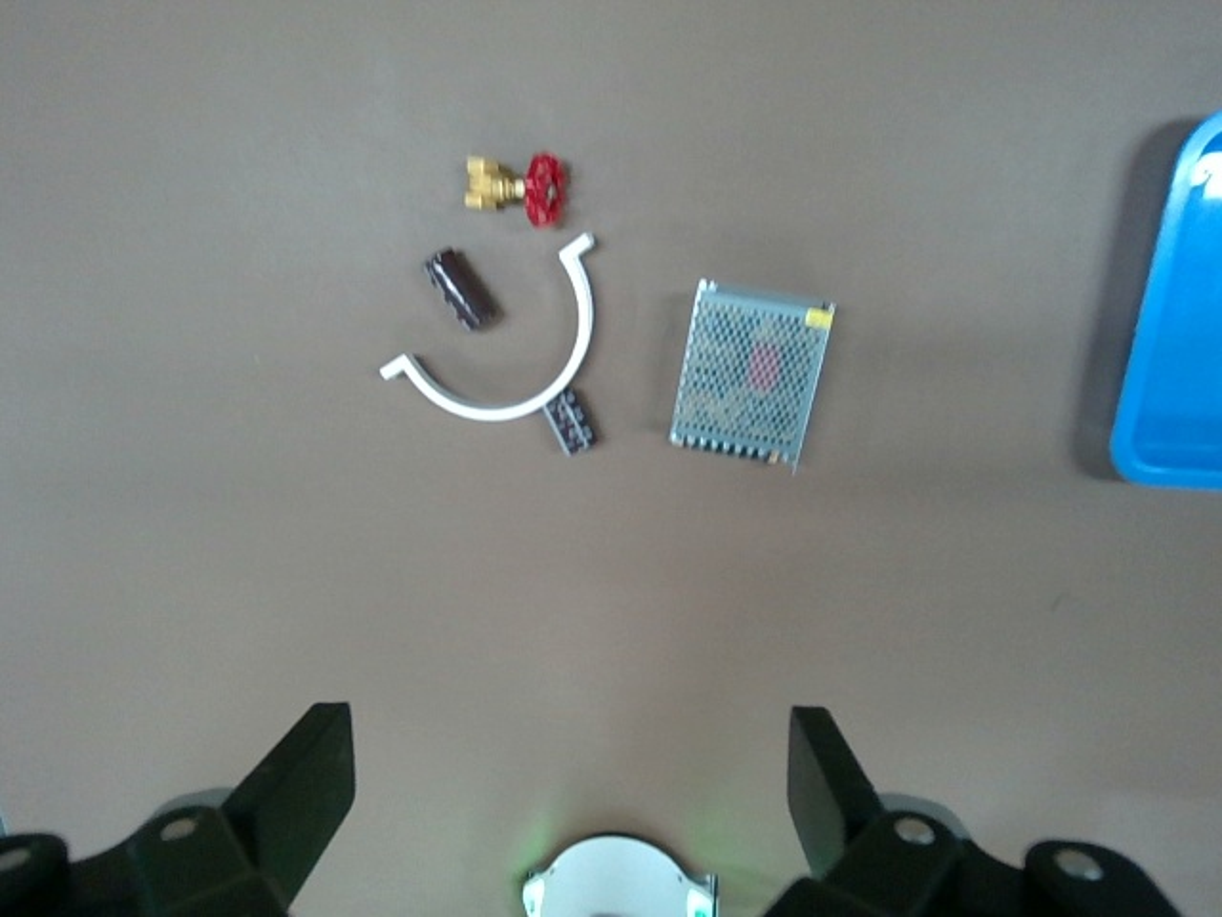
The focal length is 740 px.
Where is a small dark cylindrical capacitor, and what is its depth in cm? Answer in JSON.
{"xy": [447, 268], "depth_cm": 56.1}
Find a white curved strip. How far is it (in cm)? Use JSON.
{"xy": [405, 363], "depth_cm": 58.6}
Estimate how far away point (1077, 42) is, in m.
0.506
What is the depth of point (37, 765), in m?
0.756
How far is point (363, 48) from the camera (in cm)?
54.6
